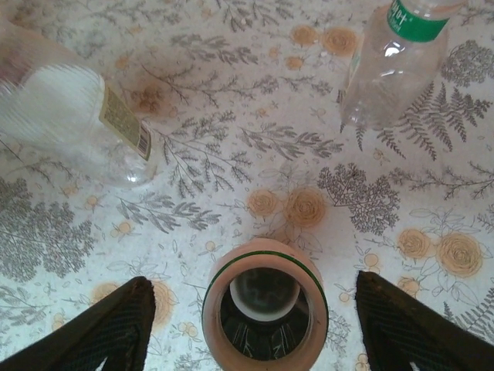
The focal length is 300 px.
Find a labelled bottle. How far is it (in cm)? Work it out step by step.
Position in the image: (400, 52)
Opposite edges: (358, 45), (436, 74)
Apparent size = √((436 − 358)² + (74 − 45)²) = 83 px
Real size ≈ 6.2 cm
Distance from the camera = focal length × real size ÷ apparent size = 300 × 6.2 ÷ 83 = 22.4 cm
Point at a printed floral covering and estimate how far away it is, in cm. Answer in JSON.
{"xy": [234, 81], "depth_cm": 33.2}
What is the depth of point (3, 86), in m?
0.150
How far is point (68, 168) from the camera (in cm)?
31.8
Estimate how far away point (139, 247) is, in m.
0.292
